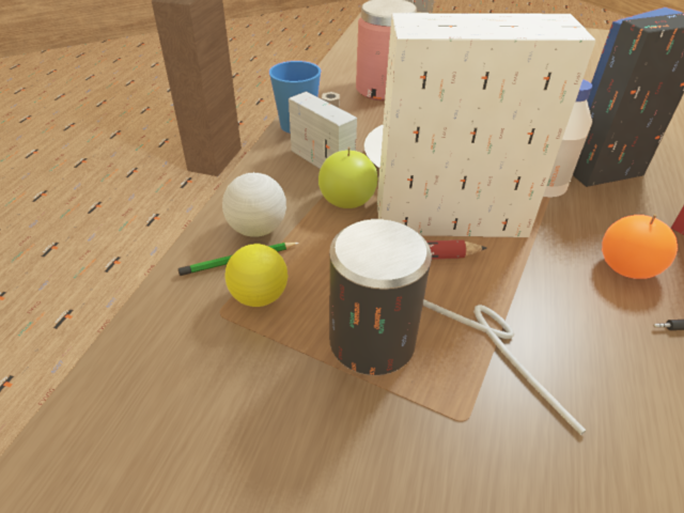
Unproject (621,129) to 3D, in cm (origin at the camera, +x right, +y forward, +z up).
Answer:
(31.0, 59.1, 14.1)

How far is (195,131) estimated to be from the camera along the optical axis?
82.47 inches

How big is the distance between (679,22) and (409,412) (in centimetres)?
47.2

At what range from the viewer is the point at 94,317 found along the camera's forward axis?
1.623 metres

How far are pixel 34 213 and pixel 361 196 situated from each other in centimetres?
190.8

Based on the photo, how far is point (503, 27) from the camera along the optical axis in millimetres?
443

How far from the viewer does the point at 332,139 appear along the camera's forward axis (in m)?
0.607

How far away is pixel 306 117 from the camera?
62.7 centimetres

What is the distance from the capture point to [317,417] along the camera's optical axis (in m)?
0.400

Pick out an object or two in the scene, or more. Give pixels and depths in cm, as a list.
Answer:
- can (376, 295): 36.0 cm
- plug (677, 325): 46.6 cm
- box (640, 94): 56.5 cm

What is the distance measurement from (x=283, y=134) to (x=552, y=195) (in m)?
0.357

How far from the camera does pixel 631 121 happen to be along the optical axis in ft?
1.924

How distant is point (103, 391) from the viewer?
1.351 ft

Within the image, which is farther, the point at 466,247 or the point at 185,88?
the point at 185,88

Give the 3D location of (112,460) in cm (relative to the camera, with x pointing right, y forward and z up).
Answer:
(-16.6, 37.0, -14.7)

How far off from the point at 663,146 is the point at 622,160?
133 mm
